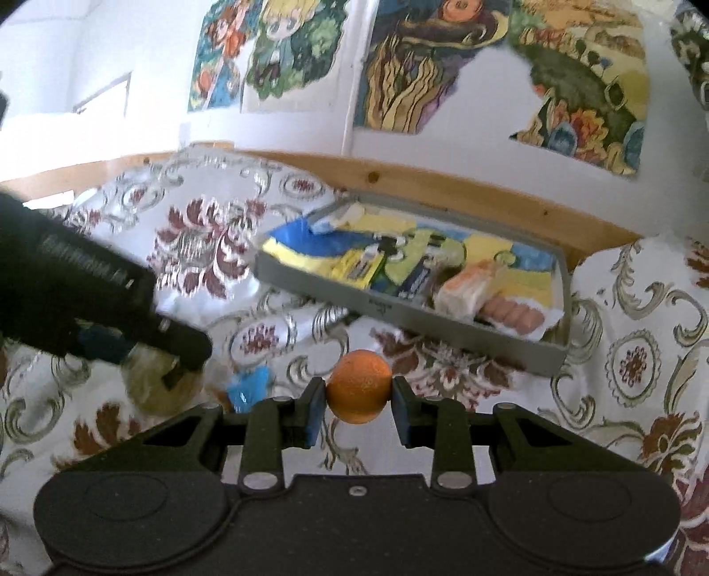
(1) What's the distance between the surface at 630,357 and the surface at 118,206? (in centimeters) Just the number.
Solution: 67.4
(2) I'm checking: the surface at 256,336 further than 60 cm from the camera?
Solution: No
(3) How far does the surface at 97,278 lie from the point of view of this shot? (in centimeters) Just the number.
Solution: 8.5
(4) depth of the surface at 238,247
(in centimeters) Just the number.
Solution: 40.4
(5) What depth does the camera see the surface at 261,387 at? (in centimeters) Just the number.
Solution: 27.0
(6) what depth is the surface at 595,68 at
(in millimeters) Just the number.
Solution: 333
